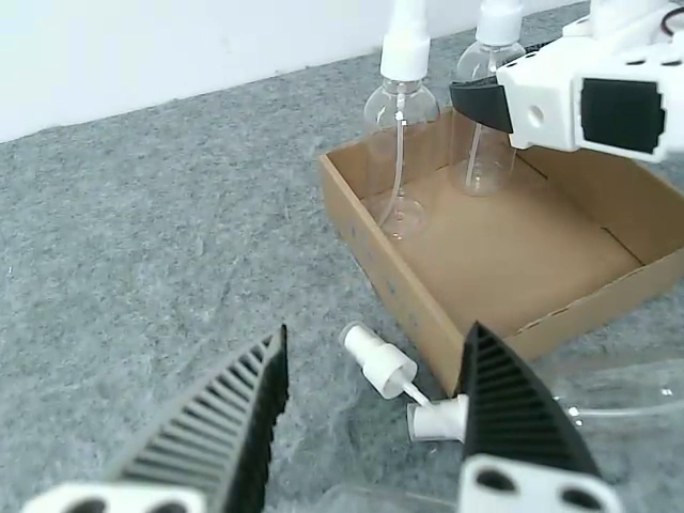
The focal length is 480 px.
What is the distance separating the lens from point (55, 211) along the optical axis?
1.268 feet

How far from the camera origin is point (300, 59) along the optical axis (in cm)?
51.3

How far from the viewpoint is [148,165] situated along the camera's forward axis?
1.346 ft

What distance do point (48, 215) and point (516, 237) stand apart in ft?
1.177

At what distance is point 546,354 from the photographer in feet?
0.883

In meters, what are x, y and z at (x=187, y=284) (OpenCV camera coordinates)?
(-0.106, 0.017, 0.334)

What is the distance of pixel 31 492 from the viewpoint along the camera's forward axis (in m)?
0.254

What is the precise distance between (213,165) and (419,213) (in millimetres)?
178

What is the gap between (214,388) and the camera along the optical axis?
0.341ft

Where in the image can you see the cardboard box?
[376,251]

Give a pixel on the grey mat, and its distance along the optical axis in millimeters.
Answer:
[161, 214], 374 millimeters

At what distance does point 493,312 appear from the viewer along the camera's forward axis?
0.996 feet

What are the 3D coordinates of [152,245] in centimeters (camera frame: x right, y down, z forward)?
(-13.9, -1.1, 35.6)

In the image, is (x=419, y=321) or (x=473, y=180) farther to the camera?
(x=473, y=180)

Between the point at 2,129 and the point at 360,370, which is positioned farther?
the point at 2,129

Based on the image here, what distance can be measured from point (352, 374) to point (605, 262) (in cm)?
18.5

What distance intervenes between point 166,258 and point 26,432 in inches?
5.31

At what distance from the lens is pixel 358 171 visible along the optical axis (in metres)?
0.342
